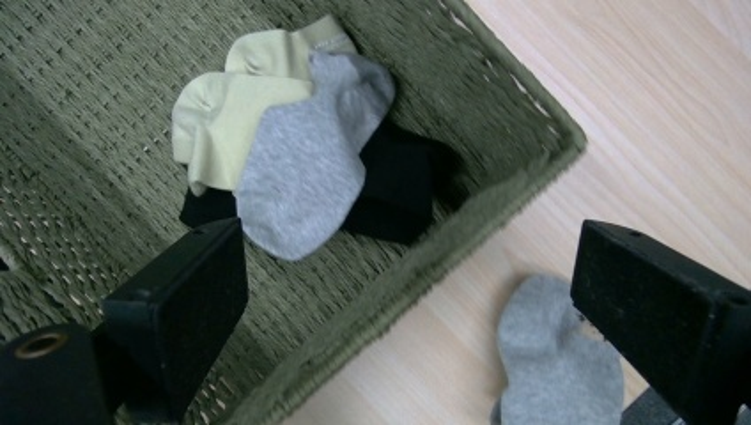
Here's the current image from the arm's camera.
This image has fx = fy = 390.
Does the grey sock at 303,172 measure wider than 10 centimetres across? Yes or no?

No.

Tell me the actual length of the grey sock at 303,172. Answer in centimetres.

Approximately 12.9 centimetres.

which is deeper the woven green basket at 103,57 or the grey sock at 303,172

The woven green basket.

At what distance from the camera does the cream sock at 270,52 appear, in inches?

Approximately 9.8 inches.

